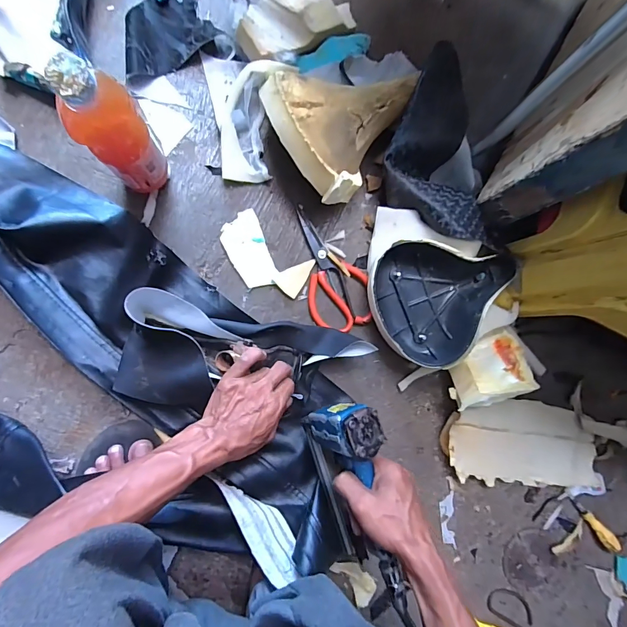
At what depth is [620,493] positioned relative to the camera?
2.147 ft

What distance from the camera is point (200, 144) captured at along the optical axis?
538 mm

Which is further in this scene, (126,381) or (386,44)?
(386,44)

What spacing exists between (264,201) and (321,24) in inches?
9.59

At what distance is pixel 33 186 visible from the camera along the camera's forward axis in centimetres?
49.4

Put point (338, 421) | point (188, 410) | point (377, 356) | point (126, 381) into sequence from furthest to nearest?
point (377, 356) > point (188, 410) > point (126, 381) > point (338, 421)

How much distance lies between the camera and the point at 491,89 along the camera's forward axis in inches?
24.05

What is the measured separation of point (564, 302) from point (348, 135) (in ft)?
1.176

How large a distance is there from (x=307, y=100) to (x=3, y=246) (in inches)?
17.00

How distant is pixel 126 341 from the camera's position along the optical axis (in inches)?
19.72

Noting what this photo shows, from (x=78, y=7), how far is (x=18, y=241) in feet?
1.024

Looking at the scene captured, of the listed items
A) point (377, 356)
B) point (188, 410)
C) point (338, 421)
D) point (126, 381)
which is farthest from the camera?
point (377, 356)

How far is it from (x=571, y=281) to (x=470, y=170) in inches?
7.92

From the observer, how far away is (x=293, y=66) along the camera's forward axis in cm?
52.6

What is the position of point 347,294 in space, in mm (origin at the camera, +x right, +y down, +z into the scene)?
(48, -28, 572)

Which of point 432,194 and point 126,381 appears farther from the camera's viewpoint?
point 432,194

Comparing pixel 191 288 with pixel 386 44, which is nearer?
pixel 191 288

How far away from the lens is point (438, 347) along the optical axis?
1.824 ft

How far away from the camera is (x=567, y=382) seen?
2.051 feet

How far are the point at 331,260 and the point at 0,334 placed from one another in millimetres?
467

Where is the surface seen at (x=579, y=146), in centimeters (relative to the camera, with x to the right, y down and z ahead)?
(25.8, -16.2, 39.0)

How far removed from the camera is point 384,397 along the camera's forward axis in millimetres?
585

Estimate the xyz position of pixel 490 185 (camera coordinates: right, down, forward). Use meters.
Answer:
(0.239, -0.173, 0.536)
